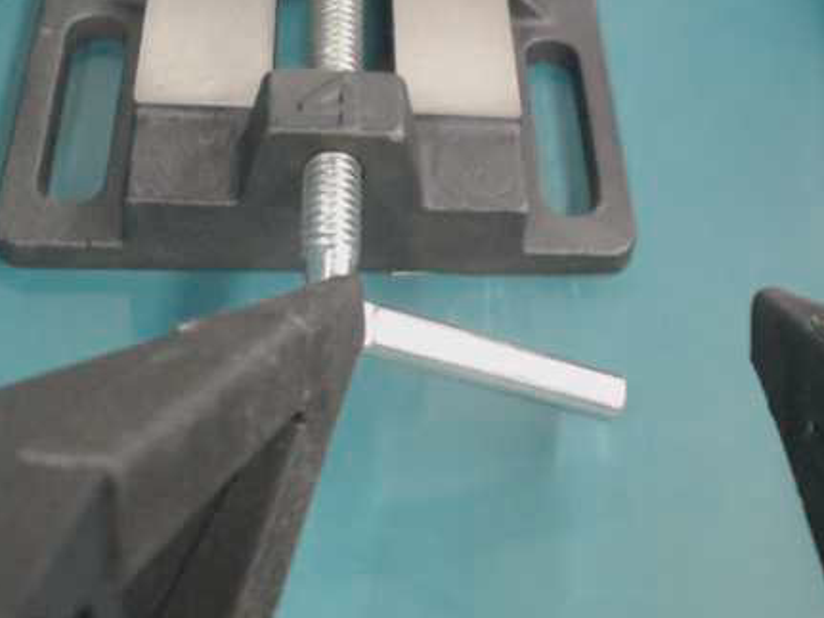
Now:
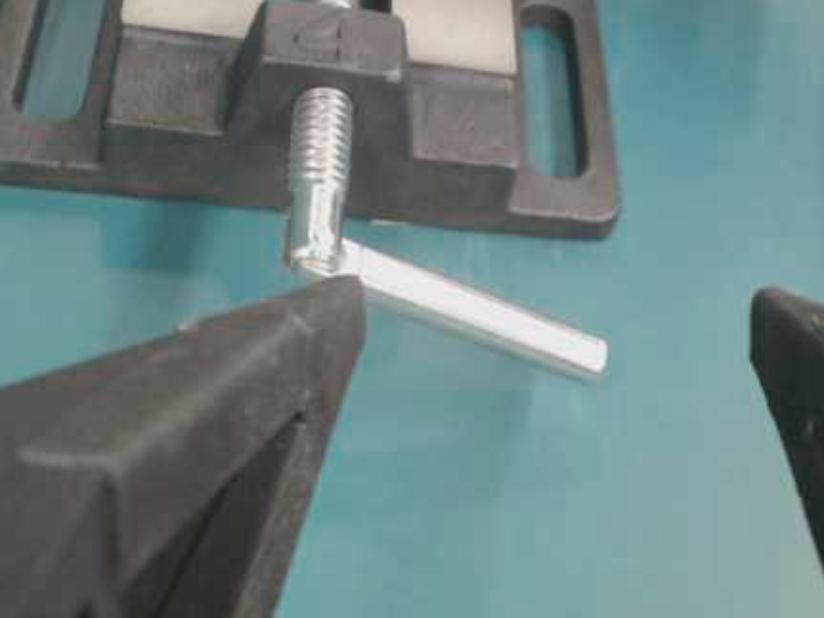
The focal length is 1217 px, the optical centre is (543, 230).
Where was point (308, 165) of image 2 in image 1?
[319, 231]
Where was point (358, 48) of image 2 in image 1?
[360, 111]
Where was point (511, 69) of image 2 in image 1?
[516, 113]
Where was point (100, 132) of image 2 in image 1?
[122, 210]
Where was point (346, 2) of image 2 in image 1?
[349, 64]
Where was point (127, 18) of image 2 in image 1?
[140, 97]
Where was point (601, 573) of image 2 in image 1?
[635, 606]
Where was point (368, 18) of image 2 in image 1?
[368, 79]
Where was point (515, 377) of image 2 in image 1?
[540, 418]
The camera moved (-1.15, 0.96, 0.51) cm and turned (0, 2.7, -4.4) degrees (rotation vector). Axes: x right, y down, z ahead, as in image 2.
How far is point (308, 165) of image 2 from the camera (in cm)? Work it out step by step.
Match in image 1: (319, 231)
Lens distortion: small
With the camera's turn undone = (319, 231) rotated by (0, -2.7, 4.4) degrees = (260, 211)
Parallax in x = 260 − 308 = -48 px
Pixels from centre = 260 − 543 = -283 px
Depth = (focal length × move right − pixels from centre × move ahead) / parallax = (1217 × (-1.15) − (-283) × 0.51) / (-48) = (-1399.55 − (-144.33)) / (-48) = -1255.22 / (-48) = 26.2 cm
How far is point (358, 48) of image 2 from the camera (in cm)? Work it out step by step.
Match in image 1: (360, 111)
Lens distortion: small
With the camera's turn undone = (360, 111) rotated by (0, -2.7, 4.4) degrees = (311, 94)
Parallax in x = 311 − 358 = -47 px
Pixels from centre = 311 − 543 = -232 px
Depth = (focal length × move right − pixels from centre × move ahead) / parallax = (1217 × (-1.15) − (-232) × 0.51) / (-47) = (-1399.55 − (-118.32)) / (-47) = -1281.23 / (-47) = 27.3 cm
